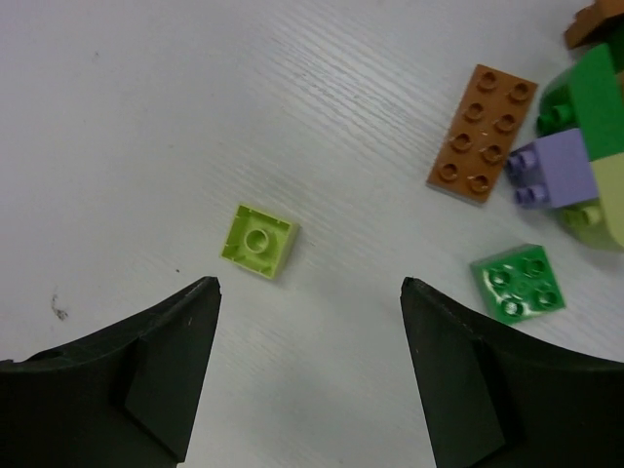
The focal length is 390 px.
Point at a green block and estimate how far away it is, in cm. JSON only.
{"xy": [258, 244], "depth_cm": 20.5}
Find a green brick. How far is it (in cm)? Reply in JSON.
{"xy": [581, 97], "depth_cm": 16.3}
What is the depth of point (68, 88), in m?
0.236
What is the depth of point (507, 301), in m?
0.180
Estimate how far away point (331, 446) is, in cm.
21.7
